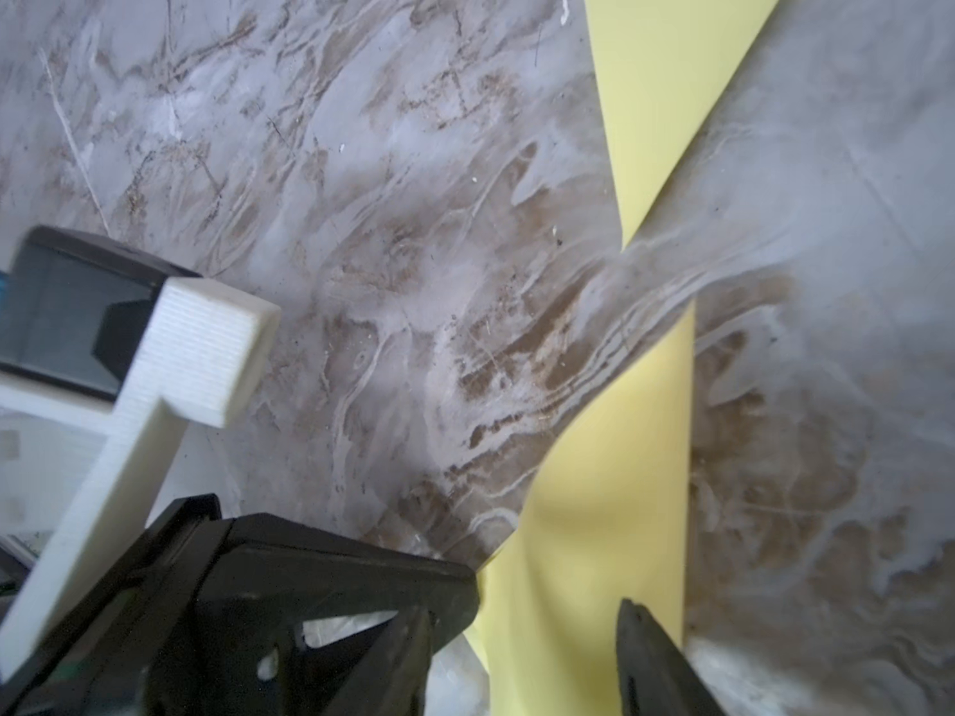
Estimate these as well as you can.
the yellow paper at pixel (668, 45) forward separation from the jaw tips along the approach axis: 8.9 centimeters.
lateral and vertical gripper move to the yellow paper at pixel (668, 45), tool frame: 4.0 centimeters to the right, 11.3 centimeters up.
